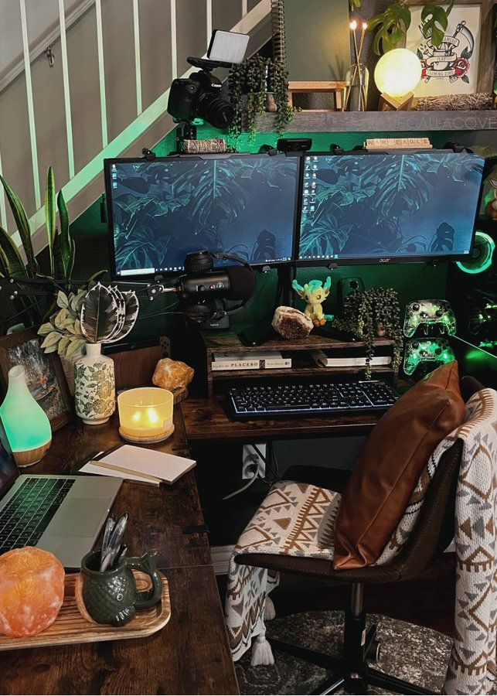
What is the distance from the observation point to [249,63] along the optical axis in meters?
2.29

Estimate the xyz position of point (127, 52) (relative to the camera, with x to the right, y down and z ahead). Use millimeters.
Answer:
(-509, -1237, 2771)

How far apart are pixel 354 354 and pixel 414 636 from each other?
1000 millimetres

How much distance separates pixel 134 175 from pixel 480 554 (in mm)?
1510

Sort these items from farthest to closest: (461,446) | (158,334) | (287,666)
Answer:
(158,334)
(287,666)
(461,446)

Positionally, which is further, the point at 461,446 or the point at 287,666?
the point at 287,666

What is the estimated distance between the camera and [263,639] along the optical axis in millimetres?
2082

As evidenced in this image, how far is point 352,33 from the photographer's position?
8.19 ft

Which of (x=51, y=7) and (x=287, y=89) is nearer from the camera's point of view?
(x=287, y=89)

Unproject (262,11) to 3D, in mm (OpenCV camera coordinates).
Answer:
(51, -1232, 2424)

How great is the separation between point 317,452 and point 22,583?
1.96m

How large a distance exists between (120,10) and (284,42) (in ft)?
2.82

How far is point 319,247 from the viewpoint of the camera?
2.43 meters

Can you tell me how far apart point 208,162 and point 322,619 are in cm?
165

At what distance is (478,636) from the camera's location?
4.94ft

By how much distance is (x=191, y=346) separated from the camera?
2447 mm

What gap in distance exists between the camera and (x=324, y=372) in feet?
7.59

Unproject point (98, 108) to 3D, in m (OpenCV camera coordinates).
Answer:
(-0.63, -1.00, 2.76)

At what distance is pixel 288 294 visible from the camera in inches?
99.0

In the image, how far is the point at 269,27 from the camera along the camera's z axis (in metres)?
2.47

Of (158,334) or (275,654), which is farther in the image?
(158,334)

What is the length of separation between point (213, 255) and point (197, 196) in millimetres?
203

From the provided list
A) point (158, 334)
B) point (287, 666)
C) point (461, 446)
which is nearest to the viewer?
point (461, 446)
